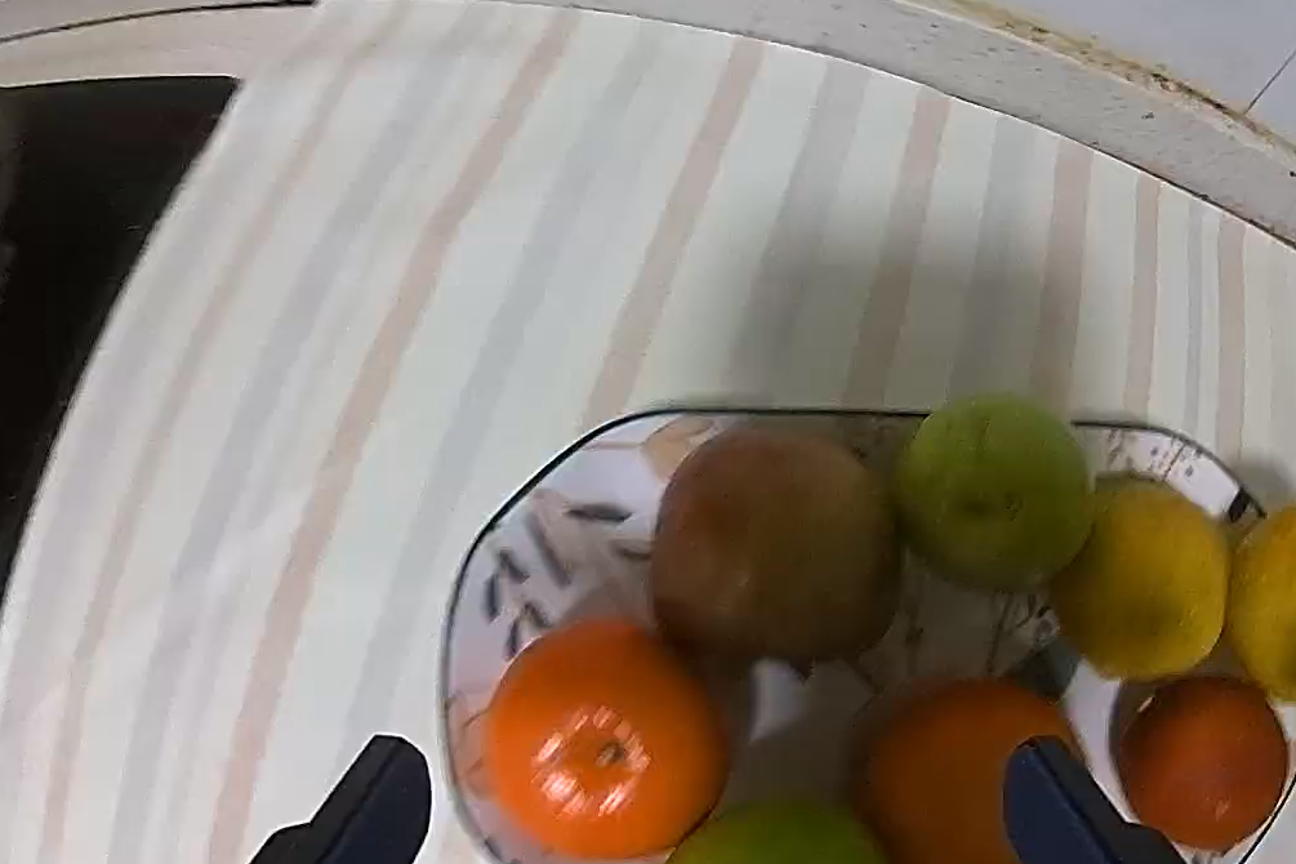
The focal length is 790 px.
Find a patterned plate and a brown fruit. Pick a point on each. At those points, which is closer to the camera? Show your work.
Patterned plate: pixel (566, 549), depth ~ 22.5 cm
Brown fruit: pixel (774, 556), depth ~ 17.3 cm
Compare the depths: 17.3 < 22.5
Closer: brown fruit
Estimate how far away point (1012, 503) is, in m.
0.177
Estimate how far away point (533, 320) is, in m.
0.258
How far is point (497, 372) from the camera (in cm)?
25.4
